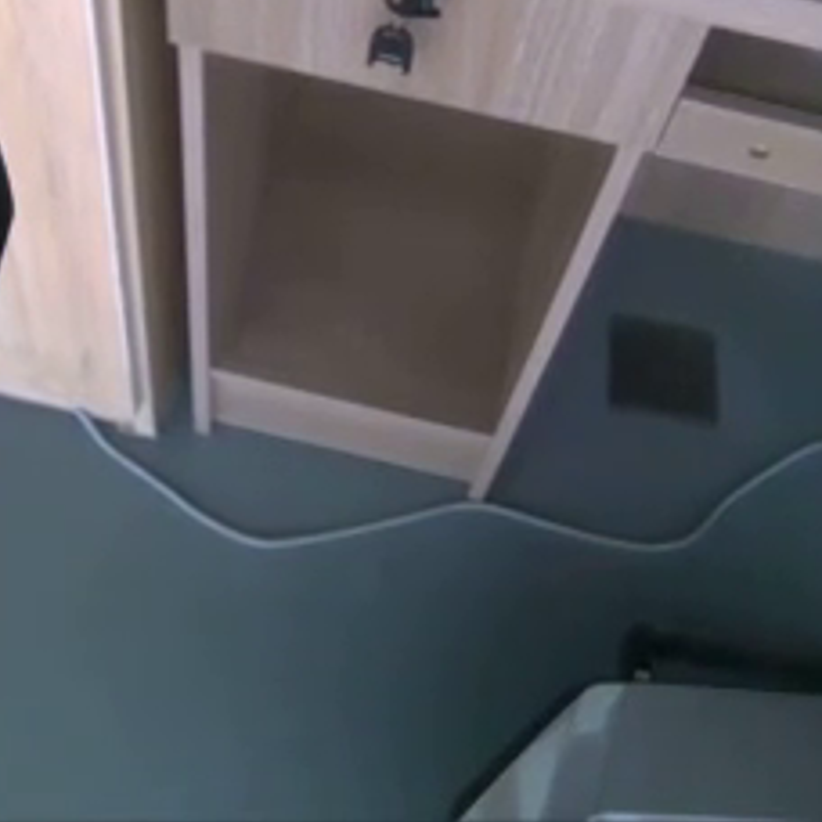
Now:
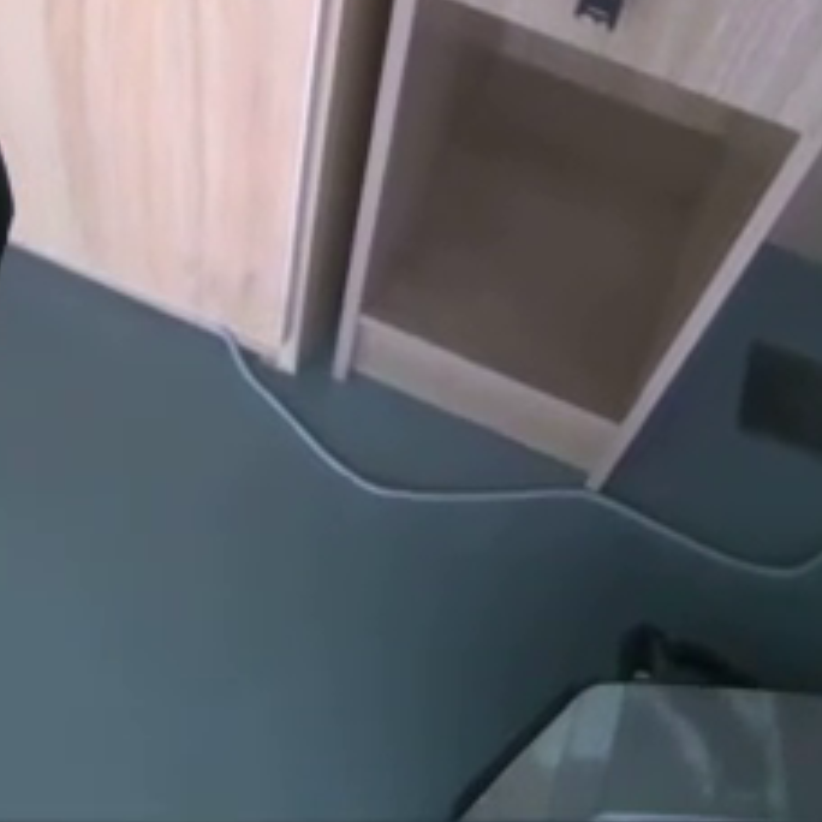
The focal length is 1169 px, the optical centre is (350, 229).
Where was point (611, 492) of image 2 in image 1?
[495, 498]
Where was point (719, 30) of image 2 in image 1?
[517, 59]
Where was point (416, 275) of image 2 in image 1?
[262, 324]
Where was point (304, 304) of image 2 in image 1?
[150, 370]
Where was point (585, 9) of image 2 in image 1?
[377, 55]
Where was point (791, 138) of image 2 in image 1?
[609, 151]
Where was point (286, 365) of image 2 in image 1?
[144, 431]
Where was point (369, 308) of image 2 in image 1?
[219, 362]
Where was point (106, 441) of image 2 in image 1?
out of view
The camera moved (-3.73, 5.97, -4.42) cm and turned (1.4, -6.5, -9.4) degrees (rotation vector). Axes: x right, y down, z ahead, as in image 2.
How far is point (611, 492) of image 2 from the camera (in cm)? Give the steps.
In image 1: (495, 498)
Lens distortion: small
With the camera's turn undone = (495, 498) rotated by (-1.4, 6.5, 9.4) degrees = (583, 565)
Disparity in y = 565 − 492 = 73 px
Pixels from centre = 565 − 229 = 336 px
Depth = (focal length × move down − pixels from centre × move ahead) / disparity = (1169 × 5.97 − 336 × (-4.42)) / 73 = (6978.93 − (-1485.12)) / 73 = 8464.05 / 73 = 115.9 cm
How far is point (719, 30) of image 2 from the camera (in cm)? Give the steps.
In image 1: (517, 59)
Lens distortion: small
With the camera's turn undone = (517, 59) rotated by (-1.4, 6.5, 9.4) degrees = (678, 125)
Disparity in y = 125 − 30 = 95 px
Pixels from centre = 125 − 229 = -104 px
Depth = (focal length × move down − pixels from centre × move ahead) / disparity = (1169 × 5.97 − (-104) × (-4.42)) / 95 = (6978.93 − 459.68) / 95 = 6519.25 / 95 = 68.6 cm
